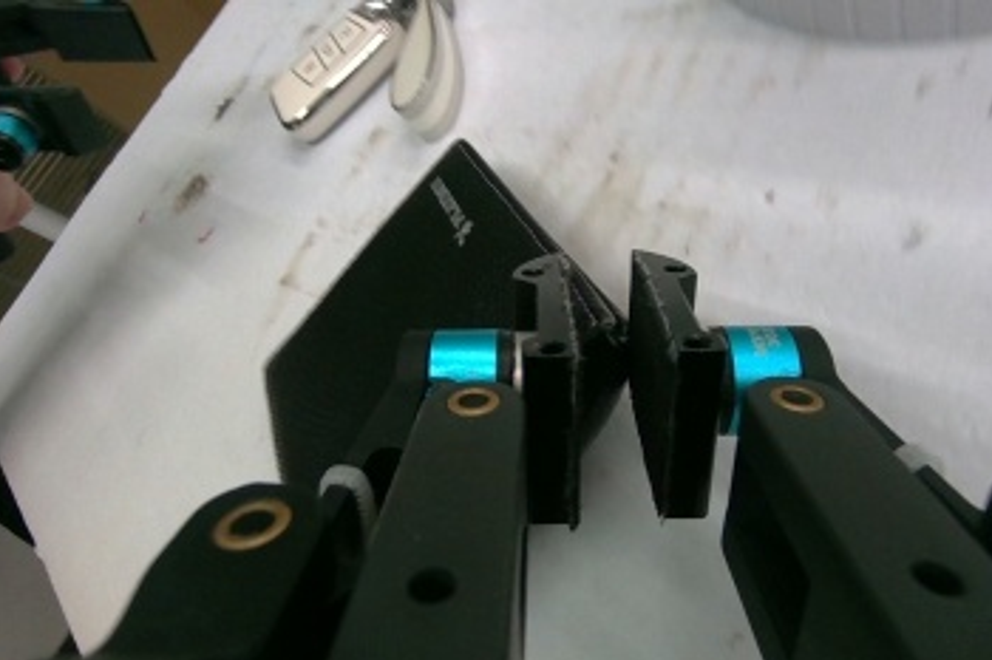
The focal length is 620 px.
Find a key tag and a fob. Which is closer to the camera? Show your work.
Key tag: pixel (426, 77), depth ≈ 21.4 cm
Fob: pixel (338, 69), depth ≈ 25.7 cm
Depths: 21.4 < 25.7
Closer: key tag
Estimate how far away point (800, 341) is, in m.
0.089
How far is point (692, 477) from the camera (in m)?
0.090
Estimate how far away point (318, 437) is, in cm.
15.0
